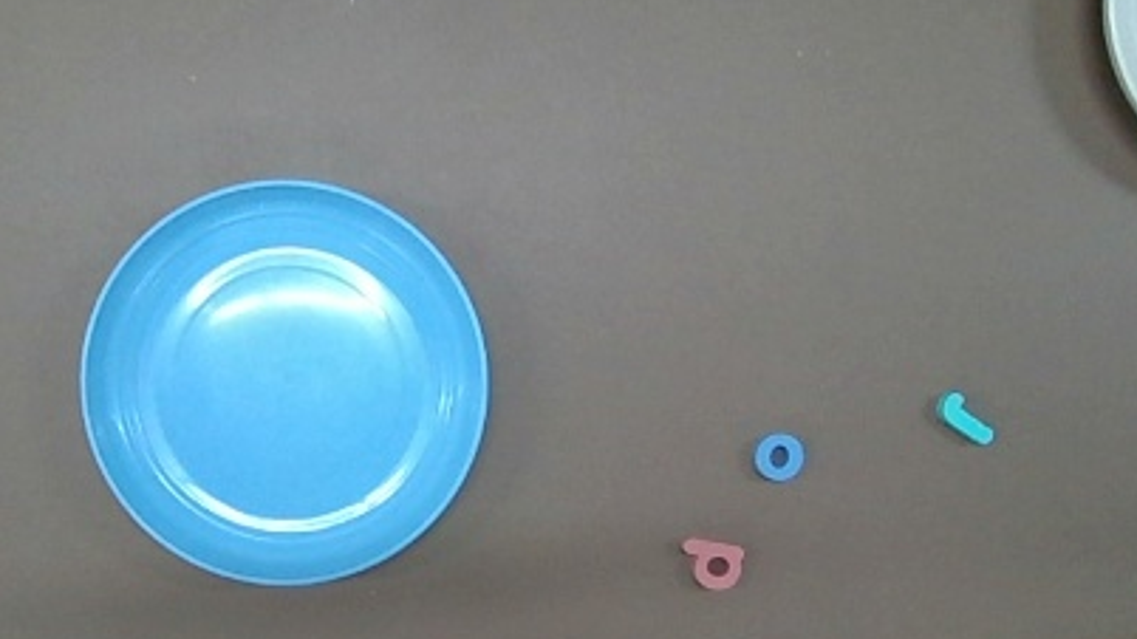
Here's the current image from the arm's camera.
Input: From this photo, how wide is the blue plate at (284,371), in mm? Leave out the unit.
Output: 197
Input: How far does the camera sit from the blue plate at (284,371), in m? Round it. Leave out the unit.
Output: 0.55
